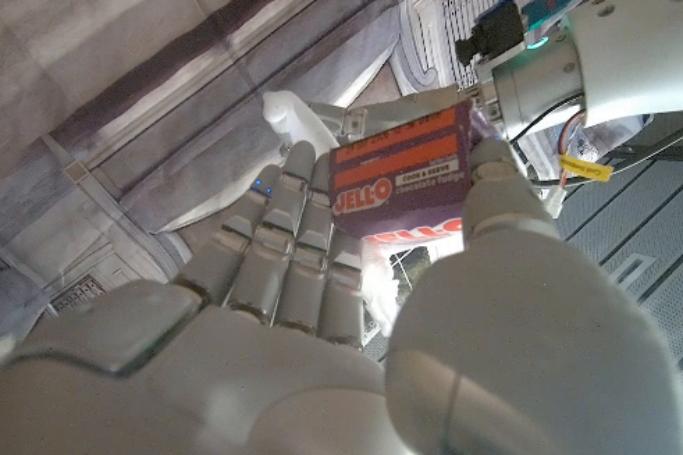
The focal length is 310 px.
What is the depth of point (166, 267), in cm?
58.0
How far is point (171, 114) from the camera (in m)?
0.51
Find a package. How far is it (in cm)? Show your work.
Pixel: (399, 173)
Edge pixels: (333, 214), (468, 164)
Span in pixels = √((468 - 333)² + (214 - 164)²) = 144 px
Actual span ≈ 5.3 cm
Distance from the camera = focal length × actual span / span in pixels = 310 × 5.3 / 144 = 11.4 cm
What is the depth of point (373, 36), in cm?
56.0
